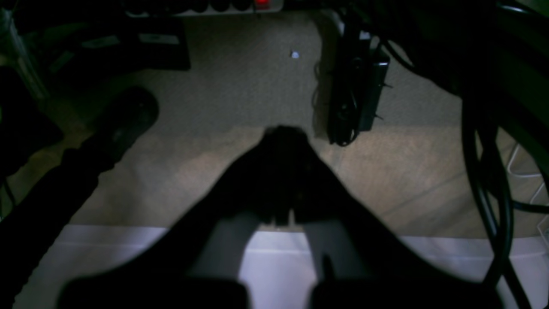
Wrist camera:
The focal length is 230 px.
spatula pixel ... not found
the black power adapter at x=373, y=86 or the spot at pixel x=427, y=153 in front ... the black power adapter at x=373, y=86
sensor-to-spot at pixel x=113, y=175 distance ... 35.6 inches
